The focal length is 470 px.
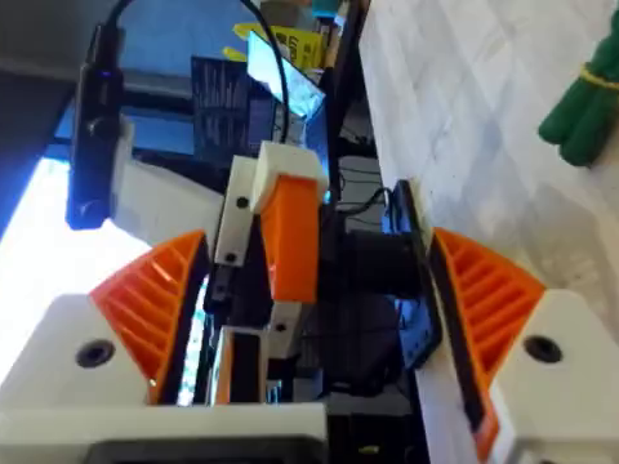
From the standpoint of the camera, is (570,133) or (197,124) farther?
(197,124)

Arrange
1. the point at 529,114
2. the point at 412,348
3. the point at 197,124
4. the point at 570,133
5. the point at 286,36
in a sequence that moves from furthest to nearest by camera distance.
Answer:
the point at 197,124, the point at 286,36, the point at 412,348, the point at 529,114, the point at 570,133

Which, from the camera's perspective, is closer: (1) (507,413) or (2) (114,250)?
(1) (507,413)

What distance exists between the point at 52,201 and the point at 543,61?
3.057 metres

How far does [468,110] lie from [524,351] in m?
0.337

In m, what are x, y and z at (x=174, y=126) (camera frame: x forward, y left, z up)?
(3.189, 0.916, 0.716)

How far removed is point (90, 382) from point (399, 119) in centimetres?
54.6

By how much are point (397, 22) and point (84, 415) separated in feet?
2.176

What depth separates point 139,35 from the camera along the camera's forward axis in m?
2.939

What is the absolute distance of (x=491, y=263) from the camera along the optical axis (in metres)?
0.145

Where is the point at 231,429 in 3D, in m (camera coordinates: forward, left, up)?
(0.093, 0.015, -0.039)

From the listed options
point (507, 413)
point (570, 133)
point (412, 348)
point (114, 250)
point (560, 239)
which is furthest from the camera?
point (114, 250)

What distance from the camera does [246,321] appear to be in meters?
0.342

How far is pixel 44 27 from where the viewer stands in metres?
2.912

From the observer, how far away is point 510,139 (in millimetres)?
339

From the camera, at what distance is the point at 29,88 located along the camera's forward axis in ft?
10.488

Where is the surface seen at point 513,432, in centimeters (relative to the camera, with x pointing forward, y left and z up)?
(9.4, -4.0, -4.0)

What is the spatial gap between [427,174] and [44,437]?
44.0 cm

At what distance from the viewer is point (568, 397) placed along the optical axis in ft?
0.326

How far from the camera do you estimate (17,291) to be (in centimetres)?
252.3

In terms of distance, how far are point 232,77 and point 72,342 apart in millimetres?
1863

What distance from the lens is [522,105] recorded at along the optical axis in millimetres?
327

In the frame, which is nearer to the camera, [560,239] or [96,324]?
[96,324]
